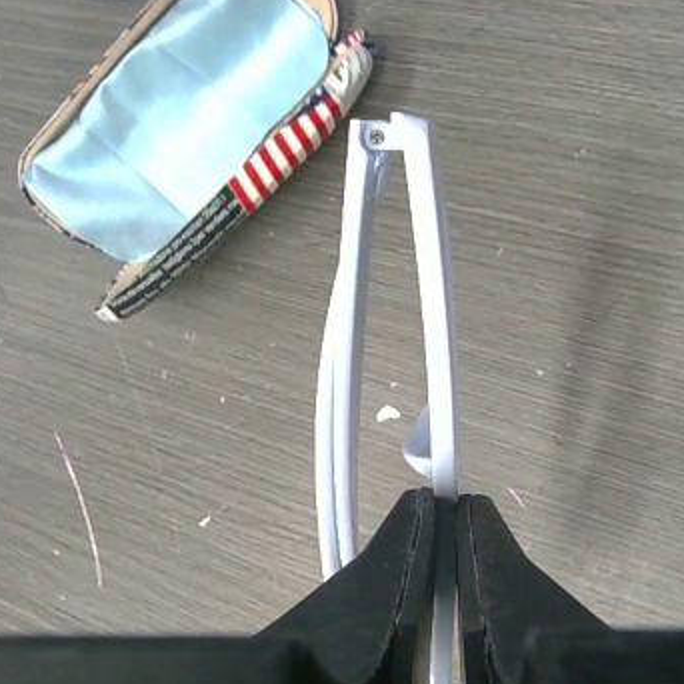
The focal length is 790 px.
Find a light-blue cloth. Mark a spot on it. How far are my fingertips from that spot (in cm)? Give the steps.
Where the fingertips would meet: at (445, 511), depth ≈ 14.9 cm
Light-blue cloth: at (235, 57), depth ≈ 31.6 cm
Forward = object depth − fingertip depth = 31.6 − 14.9 = 16.7 cm
Right of the fingertips ≈ -8.8 cm
Down from the fingertips ≈ -16.4 cm
Distance = √(forward² + right² + down²) = √(16.7² + (-8.8)² + (-16.4)²) = 25.0 cm
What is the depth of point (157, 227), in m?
0.330
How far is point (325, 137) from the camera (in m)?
0.323
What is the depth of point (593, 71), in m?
0.299
